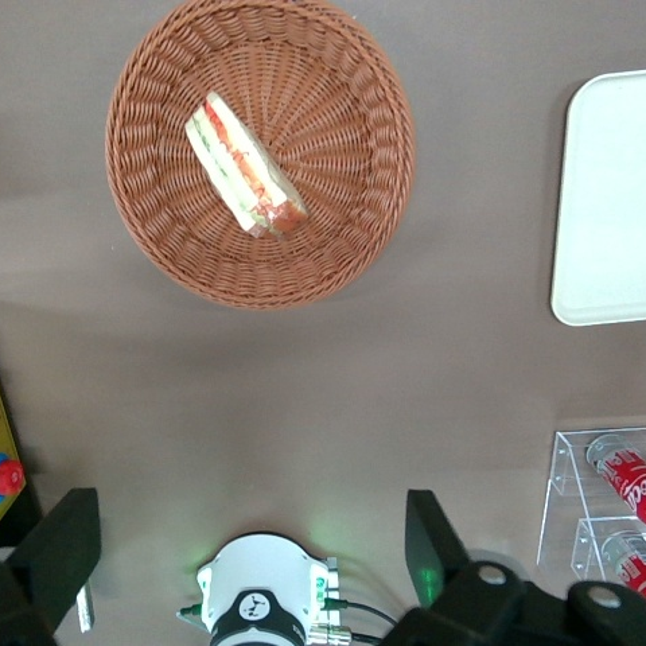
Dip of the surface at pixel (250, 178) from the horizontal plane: 44 deg
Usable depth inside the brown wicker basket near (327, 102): 45 millimeters
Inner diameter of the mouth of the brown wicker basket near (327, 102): 274 millimeters
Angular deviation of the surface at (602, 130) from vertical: 89 deg
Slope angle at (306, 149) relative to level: 2 deg
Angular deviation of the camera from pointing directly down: 22 deg
